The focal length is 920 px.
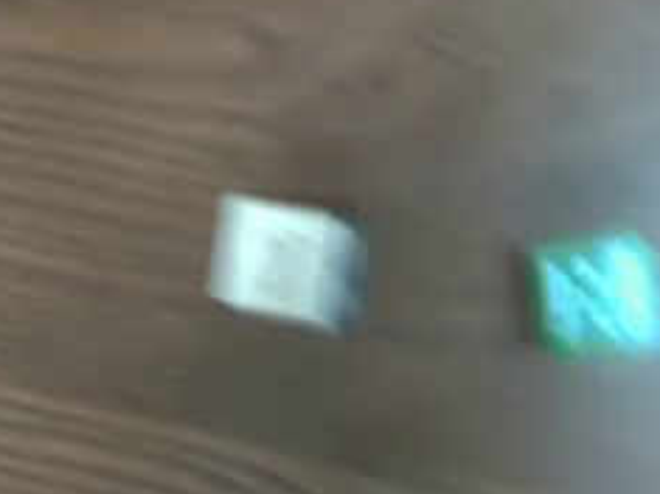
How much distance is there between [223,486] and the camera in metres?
0.285

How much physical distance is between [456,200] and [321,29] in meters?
0.065

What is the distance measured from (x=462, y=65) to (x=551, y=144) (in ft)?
0.115

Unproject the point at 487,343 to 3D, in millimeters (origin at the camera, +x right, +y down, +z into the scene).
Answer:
(47, 29, 268)

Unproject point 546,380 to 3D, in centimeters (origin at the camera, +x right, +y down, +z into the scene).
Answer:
(6.4, 4.0, 26.5)

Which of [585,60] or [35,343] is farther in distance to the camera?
[35,343]

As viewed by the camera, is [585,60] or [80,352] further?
[80,352]

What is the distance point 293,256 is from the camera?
9.85 inches

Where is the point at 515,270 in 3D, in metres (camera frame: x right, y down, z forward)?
(0.055, 0.007, 0.266)

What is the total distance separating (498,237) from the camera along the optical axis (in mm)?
268

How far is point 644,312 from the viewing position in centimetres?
22.9

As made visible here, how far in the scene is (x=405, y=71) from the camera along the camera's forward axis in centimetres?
27.4

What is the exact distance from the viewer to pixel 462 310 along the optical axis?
0.270 metres

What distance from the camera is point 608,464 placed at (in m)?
0.261

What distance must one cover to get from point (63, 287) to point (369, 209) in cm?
10.0

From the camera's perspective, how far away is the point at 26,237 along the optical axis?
0.298 meters

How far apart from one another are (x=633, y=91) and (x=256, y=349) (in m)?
0.135

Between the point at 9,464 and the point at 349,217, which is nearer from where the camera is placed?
the point at 349,217

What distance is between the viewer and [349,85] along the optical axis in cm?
27.7

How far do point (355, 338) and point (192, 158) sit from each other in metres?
0.074

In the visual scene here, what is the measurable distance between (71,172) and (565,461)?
0.577ft
